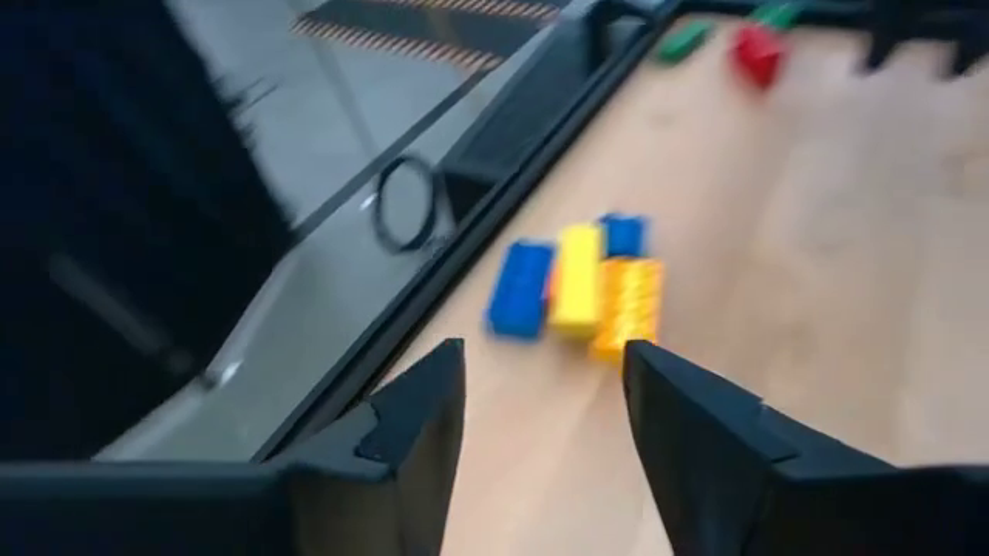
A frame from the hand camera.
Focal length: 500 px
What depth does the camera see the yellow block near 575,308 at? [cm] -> 26.9 centimeters
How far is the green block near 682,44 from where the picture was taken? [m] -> 0.488 meters
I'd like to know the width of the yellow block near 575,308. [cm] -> 2.5 centimeters
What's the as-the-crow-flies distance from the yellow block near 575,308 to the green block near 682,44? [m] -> 0.359 meters
